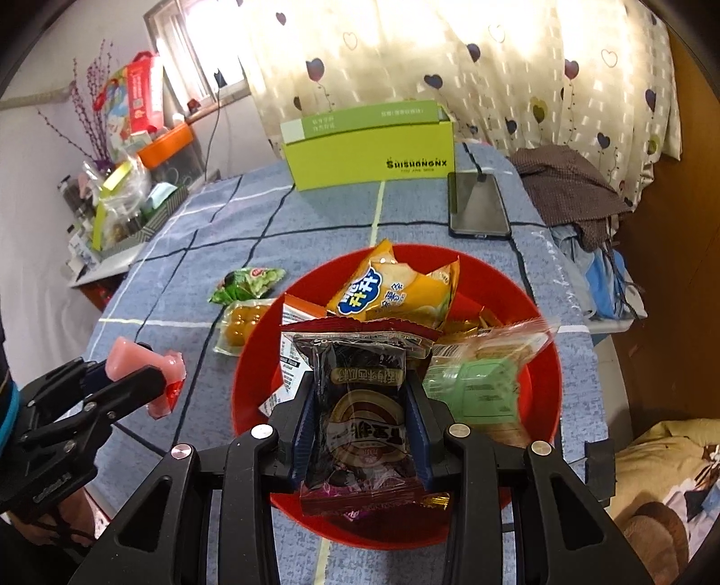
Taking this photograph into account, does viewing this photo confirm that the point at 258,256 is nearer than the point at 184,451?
No

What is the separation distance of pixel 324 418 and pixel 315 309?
9.2cm

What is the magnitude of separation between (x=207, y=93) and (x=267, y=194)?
1.994 feet

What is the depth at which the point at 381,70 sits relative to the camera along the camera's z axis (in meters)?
0.51

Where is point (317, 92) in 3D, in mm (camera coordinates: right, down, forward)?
(-106, -536, 537)

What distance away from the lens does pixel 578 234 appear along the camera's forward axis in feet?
1.38

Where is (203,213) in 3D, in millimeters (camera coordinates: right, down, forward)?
(-337, -202, 508)

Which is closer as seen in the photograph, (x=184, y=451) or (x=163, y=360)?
(x=184, y=451)

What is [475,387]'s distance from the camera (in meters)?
0.12

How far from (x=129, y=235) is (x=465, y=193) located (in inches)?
32.11

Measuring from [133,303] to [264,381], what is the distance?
36.7 cm

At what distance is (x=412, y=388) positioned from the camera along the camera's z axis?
0.334 ft

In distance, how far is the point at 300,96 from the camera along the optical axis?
55.3 cm

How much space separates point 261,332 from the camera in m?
0.21

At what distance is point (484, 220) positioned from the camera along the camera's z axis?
0.965 feet

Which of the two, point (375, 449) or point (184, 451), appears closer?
point (184, 451)

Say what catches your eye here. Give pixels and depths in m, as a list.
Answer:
- yellow chip bag (396, 288): 0.179 m
- green-label packet (482, 396): 0.115 m
- red bowl (547, 342): 0.114 m
- dark snack packet (365, 405): 0.104 m

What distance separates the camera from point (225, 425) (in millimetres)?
211
